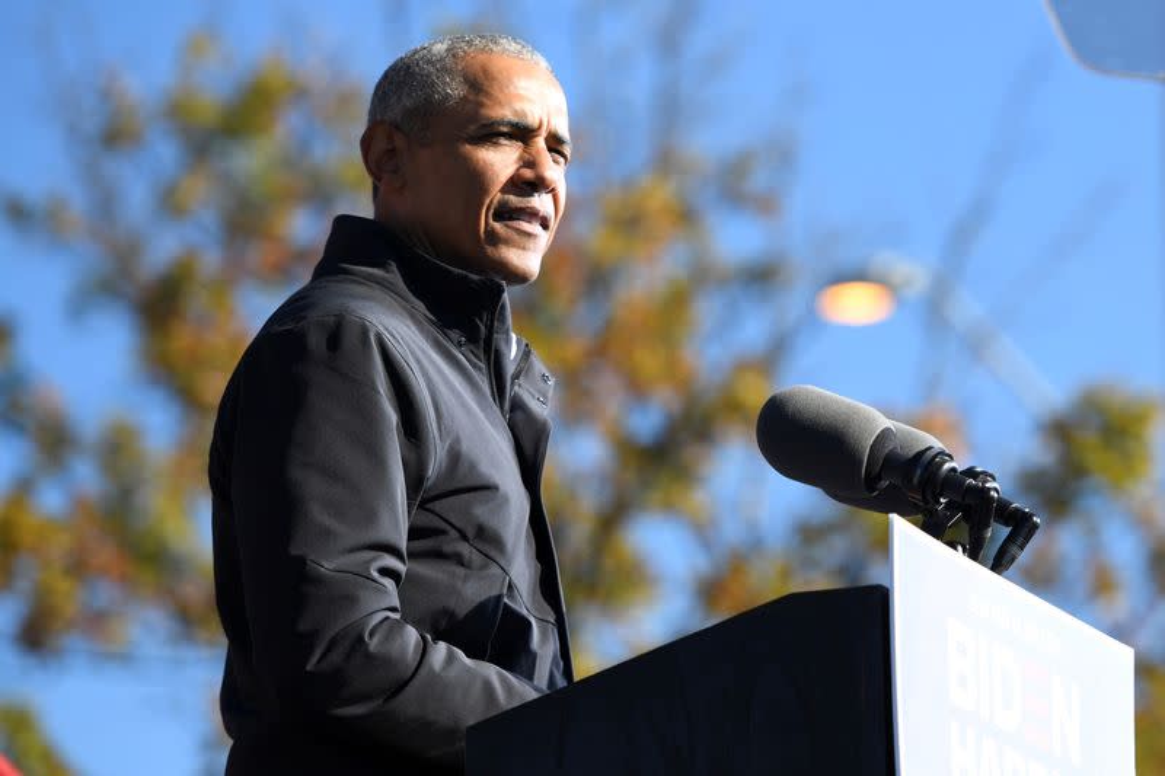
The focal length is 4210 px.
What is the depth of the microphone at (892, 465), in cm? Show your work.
Edges: (930, 435), (861, 509)
True span parallel to the image plane ≈ 13.1 cm
Span in pixels = √((930 - 861)² + (509 - 435)²) = 101 px
Distance = focal length · true span / span in pixels = 4210 · 13.1 / 101 = 546.0 cm
